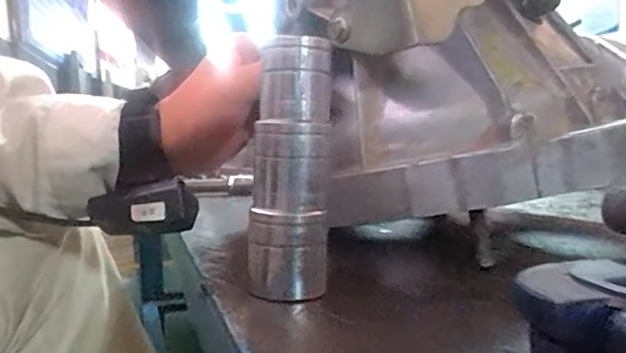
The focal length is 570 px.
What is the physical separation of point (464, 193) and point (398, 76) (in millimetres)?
94

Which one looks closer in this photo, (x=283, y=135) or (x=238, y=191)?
(x=283, y=135)

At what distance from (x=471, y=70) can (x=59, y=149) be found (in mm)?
272

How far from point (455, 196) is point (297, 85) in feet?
0.422

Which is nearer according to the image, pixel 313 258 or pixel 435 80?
pixel 313 258

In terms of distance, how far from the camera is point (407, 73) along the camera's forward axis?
1.250 feet

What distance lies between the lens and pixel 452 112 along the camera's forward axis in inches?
14.18

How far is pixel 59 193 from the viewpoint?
1.277 feet

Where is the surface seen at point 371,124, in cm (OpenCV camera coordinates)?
(3.9, -3.5, 38.0)

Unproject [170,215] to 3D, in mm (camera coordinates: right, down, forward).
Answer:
(-96, 27, 383)

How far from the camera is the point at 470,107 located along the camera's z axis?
1.177 ft

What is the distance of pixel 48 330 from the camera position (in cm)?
45.2

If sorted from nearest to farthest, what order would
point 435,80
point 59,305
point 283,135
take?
point 283,135 → point 435,80 → point 59,305

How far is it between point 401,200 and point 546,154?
90mm

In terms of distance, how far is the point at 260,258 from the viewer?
0.282 metres

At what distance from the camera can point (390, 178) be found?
1.185 ft

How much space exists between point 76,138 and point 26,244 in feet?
0.367

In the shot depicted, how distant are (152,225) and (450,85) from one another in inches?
8.65

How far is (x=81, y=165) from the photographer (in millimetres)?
376

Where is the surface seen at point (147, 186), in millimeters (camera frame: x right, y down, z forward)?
(-112, 7, 384)

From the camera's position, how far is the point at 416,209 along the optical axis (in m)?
0.356

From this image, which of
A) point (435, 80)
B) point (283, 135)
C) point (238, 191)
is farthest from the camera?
point (238, 191)

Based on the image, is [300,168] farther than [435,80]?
No
